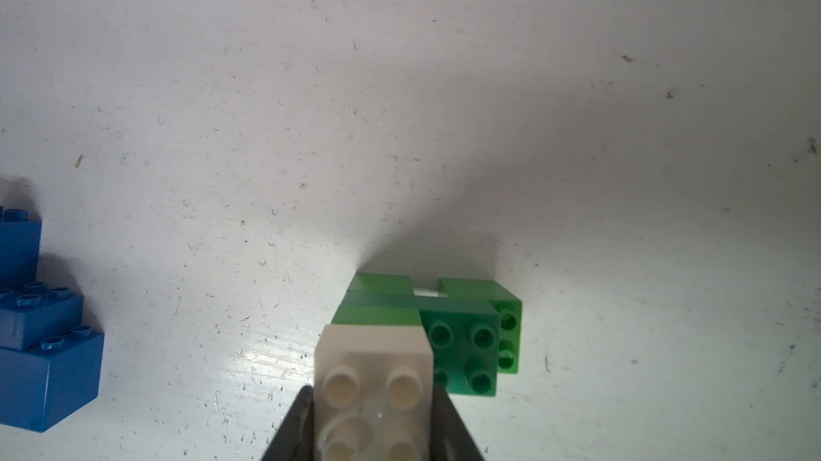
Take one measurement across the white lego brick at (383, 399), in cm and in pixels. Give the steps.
True size ≈ 3.1 cm
Edge pixels: (314, 397), (431, 401)
Size in pixels = √((431 − 314)² + (401 − 397)²) = 117 px
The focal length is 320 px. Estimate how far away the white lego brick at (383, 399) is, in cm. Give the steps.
Depth = focal length × true size ÷ size in pixels = 320 × 3.1 ÷ 117 = 8.5 cm
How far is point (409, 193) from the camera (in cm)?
18.1
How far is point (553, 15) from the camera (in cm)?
17.3
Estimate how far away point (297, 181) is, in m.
0.183
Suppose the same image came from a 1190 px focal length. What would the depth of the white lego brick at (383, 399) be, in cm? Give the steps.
Depth = focal length × true size ÷ size in pixels = 1190 × 3.1 ÷ 117 = 31.5 cm
